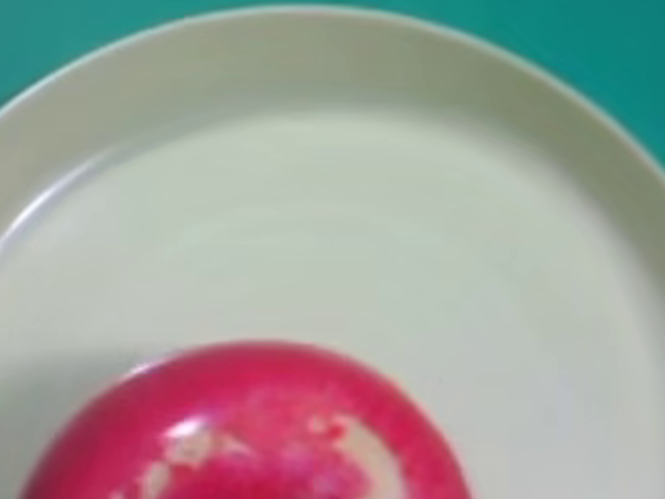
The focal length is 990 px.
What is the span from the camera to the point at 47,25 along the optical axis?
0.197m

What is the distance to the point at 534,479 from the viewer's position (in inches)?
6.89

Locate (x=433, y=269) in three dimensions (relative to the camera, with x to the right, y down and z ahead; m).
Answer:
(0.019, 0.004, 0.186)

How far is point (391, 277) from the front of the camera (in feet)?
0.607

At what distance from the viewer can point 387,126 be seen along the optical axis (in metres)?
0.194

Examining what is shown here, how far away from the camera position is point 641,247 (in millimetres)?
189

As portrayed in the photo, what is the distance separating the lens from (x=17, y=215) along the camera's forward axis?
0.182 meters

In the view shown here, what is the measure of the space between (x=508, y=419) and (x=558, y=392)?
11mm

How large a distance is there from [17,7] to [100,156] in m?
0.037

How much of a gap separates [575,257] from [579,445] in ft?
0.117

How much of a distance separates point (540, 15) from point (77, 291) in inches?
4.22

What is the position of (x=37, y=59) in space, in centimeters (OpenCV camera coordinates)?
(-5.7, -3.6, 19.4)

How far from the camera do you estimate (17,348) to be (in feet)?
0.574

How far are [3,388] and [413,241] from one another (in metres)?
0.079

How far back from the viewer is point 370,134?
7.61 inches

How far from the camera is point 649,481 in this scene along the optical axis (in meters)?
0.177

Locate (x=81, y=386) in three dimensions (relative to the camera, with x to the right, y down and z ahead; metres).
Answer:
(-0.044, 0.024, 0.174)

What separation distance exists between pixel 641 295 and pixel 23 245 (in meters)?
0.114
